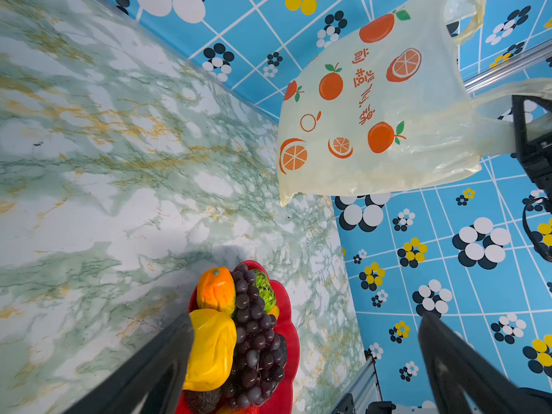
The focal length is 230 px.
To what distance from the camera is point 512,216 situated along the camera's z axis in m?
0.590

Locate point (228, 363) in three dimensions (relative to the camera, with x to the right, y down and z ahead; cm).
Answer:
(-4.9, 15.8, 27.2)

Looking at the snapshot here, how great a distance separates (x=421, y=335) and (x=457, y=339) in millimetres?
19

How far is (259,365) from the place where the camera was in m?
0.338

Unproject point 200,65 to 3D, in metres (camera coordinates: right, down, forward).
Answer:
(-0.171, -0.309, 0.546)

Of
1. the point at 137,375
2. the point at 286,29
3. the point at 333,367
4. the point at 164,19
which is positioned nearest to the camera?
the point at 137,375

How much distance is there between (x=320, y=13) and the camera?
0.462 metres

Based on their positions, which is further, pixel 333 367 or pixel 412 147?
pixel 333 367

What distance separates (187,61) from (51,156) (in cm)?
32.3

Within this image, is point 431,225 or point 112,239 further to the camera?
point 431,225

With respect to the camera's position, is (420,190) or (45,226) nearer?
(45,226)

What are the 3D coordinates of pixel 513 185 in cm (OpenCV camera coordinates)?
(69.6, -5.6, 59.5)

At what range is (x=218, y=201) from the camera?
18.16 inches

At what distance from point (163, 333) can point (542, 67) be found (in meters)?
1.054

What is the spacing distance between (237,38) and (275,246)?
441 millimetres

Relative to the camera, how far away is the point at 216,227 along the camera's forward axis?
442 millimetres

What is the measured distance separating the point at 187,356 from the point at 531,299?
86.5 centimetres

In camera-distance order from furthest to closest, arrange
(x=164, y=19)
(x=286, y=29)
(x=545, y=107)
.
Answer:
1. (x=286, y=29)
2. (x=164, y=19)
3. (x=545, y=107)

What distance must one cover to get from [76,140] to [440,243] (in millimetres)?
885

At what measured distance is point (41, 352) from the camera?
0.833ft

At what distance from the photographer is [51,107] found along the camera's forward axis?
0.304 metres

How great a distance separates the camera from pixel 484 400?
5.8 centimetres

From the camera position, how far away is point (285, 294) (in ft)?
1.506
